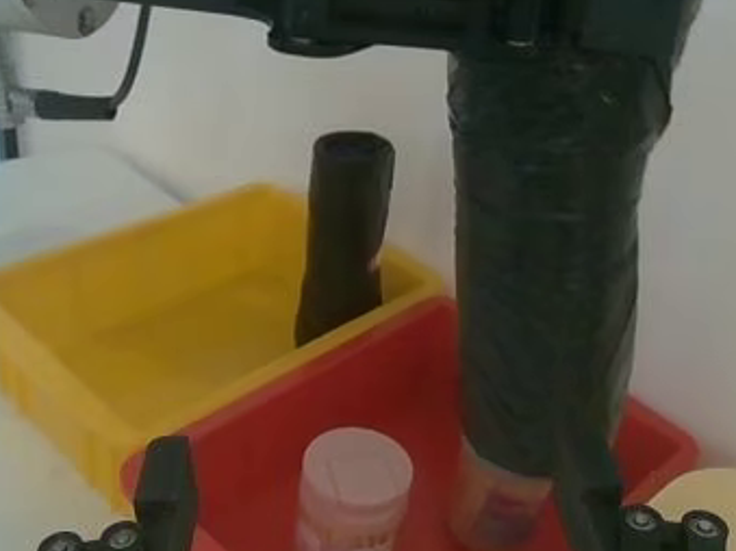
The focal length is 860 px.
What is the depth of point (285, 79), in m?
0.596
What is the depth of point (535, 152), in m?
0.178
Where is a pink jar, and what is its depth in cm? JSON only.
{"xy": [359, 471], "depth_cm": 37.3}
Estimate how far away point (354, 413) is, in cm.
49.3
